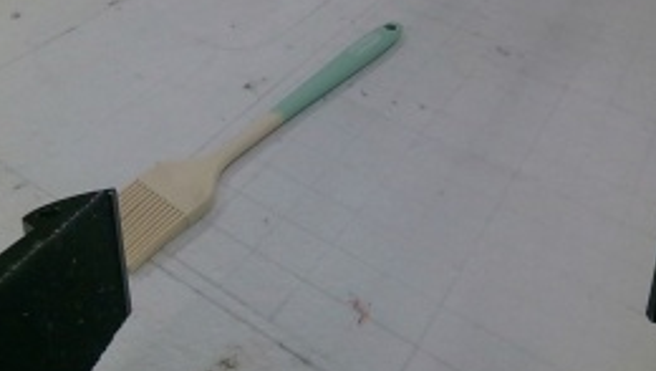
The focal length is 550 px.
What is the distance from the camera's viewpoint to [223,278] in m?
0.205

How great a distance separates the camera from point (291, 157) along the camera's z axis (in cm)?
24.9

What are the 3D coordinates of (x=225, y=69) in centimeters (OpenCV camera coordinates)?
(-5.4, -6.2, 29.2)

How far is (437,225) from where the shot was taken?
0.225 meters

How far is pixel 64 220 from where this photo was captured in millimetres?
83

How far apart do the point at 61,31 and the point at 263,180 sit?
0.166m

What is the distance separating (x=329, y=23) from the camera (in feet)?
1.070

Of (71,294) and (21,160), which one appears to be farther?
(21,160)

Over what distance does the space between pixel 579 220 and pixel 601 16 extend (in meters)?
0.181

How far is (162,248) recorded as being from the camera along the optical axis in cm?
21.3

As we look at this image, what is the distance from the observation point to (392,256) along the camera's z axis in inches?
8.46

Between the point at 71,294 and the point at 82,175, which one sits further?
the point at 82,175

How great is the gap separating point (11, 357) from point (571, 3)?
37.6 cm

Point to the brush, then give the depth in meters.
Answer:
(266, 127), 0.258 meters

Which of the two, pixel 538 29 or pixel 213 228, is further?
pixel 538 29

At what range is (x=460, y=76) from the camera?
0.967ft

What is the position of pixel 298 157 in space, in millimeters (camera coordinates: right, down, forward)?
(-13, -13, 249)

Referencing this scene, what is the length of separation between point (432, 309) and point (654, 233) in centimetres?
10.5
